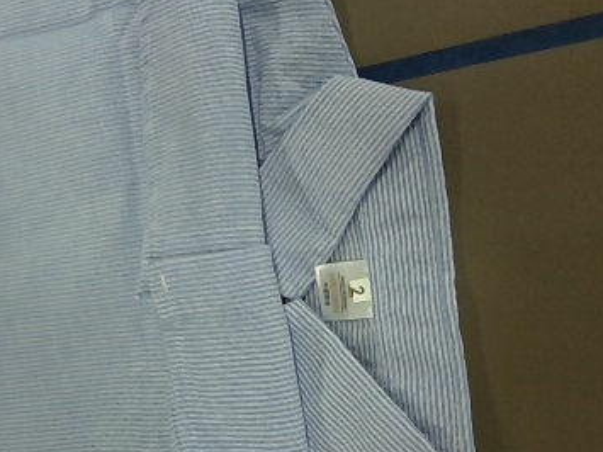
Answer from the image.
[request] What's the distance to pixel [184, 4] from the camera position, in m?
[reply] 0.373 metres
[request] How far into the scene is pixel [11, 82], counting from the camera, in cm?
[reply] 41.5 centimetres
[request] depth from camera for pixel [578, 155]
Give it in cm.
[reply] 31.9 centimetres
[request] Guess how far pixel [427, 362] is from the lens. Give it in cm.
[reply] 33.7 centimetres
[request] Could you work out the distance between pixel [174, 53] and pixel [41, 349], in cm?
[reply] 16.6 centimetres
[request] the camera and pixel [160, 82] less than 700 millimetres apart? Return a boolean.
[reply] true
